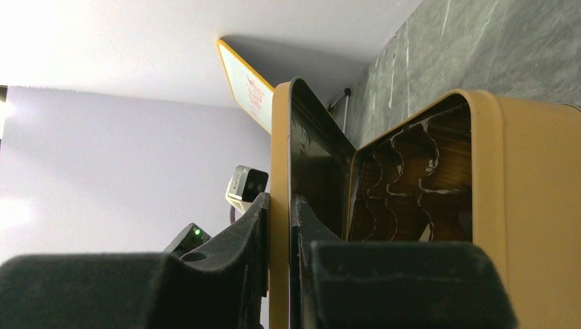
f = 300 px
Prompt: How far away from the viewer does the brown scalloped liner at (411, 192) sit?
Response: About 0.220 meters.

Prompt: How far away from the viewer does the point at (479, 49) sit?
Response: About 0.213 meters.

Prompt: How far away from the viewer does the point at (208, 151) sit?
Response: About 0.845 meters.

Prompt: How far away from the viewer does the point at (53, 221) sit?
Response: About 0.774 meters.

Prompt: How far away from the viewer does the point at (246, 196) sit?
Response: About 0.361 meters.

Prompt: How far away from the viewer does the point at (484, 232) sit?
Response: About 0.101 meters.

